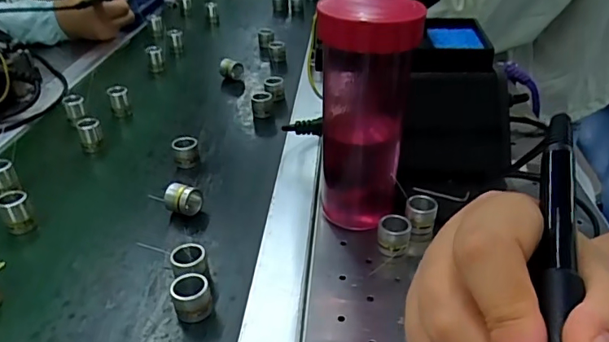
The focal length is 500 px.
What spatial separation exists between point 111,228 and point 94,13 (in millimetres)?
585

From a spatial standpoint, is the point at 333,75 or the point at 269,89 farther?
the point at 269,89

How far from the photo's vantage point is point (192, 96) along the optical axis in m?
0.707

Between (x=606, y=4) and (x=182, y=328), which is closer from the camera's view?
(x=182, y=328)

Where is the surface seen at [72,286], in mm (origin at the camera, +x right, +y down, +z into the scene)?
(-171, 85, 368)

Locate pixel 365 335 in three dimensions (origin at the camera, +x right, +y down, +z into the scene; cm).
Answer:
(3.9, 10.6, 31.2)

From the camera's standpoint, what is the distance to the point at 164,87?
0.738 metres

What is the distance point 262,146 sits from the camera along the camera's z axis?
0.551 m

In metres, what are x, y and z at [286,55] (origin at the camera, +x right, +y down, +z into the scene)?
(-0.028, -0.188, 0.850)

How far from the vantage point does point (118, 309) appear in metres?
0.346

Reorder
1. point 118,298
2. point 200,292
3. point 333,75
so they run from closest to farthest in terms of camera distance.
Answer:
point 200,292, point 118,298, point 333,75

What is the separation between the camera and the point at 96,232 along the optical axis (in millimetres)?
426

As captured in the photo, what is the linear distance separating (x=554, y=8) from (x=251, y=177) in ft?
1.832

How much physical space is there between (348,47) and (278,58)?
549 millimetres

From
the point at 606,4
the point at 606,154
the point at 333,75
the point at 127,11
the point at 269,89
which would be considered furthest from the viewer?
the point at 606,154

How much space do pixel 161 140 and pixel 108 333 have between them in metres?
0.285

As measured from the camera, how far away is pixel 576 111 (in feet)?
2.961

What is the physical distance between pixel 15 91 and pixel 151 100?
0.564 feet

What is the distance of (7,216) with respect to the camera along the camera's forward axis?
41.8 cm

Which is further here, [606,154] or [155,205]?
[606,154]

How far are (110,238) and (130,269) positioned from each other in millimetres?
49

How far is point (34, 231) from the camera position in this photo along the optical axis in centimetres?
43.4

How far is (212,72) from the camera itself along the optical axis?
785 millimetres
